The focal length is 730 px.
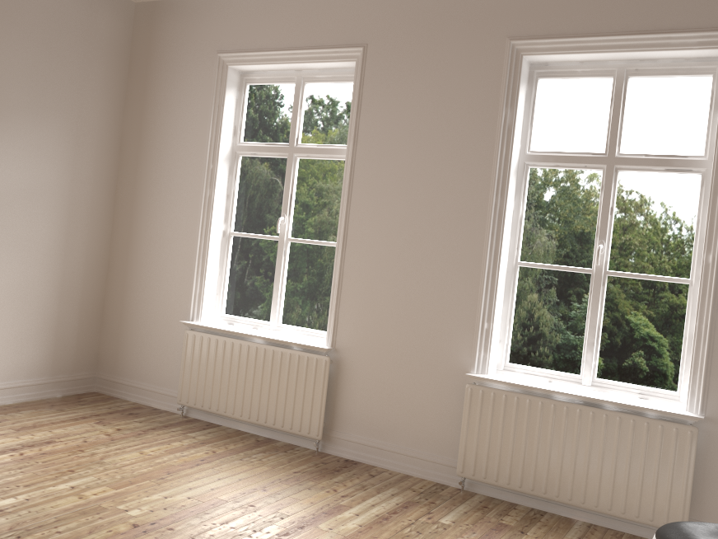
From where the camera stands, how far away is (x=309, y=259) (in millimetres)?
5047

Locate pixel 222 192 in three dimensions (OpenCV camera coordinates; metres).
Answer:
(-0.99, -0.56, 5.32)

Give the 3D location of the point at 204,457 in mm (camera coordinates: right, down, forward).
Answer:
(-902, 1099, 4302)

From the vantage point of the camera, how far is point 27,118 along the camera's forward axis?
4.96 m

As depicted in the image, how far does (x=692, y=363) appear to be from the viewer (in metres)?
3.68

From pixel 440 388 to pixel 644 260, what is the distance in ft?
4.47

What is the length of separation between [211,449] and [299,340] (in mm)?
879

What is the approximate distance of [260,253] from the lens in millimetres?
5249

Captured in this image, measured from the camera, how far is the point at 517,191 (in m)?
4.30

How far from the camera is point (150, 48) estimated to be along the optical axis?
18.2 ft

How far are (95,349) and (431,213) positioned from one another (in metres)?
2.95

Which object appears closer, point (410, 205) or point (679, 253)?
point (679, 253)

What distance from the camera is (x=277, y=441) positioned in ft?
15.8

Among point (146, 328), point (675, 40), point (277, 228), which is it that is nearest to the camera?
point (675, 40)

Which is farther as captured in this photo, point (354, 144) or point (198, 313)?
point (198, 313)

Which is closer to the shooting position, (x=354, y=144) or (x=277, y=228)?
(x=354, y=144)

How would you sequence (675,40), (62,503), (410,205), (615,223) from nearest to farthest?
(62,503) < (675,40) < (615,223) < (410,205)

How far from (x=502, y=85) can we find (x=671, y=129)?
3.13 ft

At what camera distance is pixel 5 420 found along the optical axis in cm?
464

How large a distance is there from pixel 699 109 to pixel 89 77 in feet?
13.5

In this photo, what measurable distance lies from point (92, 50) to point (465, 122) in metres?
2.89

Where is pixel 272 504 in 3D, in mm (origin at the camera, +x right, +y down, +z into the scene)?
(-427, 1167, 3651)

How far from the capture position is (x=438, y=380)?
4327 mm
